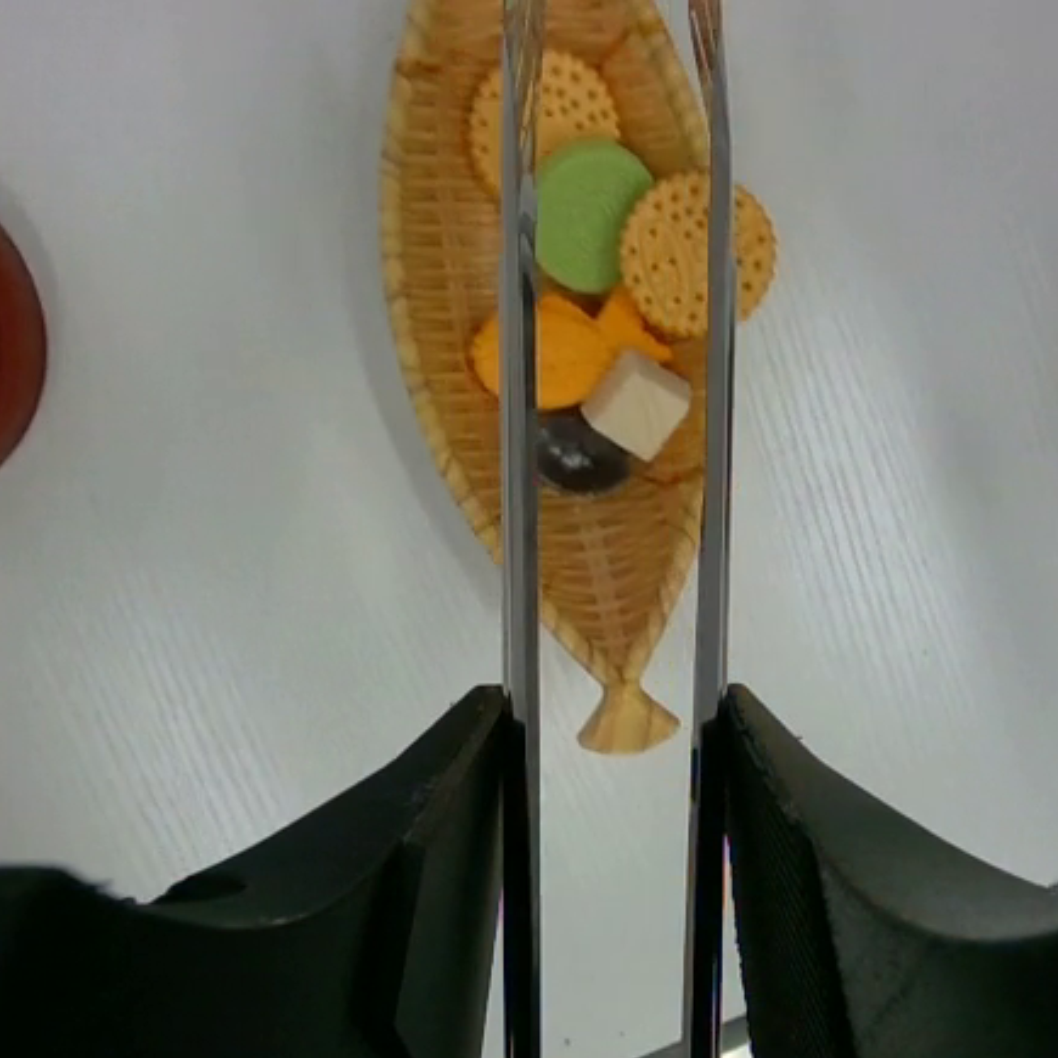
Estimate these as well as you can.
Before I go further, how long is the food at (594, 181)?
~1.8 in
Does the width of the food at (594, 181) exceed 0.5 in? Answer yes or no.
yes
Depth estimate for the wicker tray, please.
~12.4 in
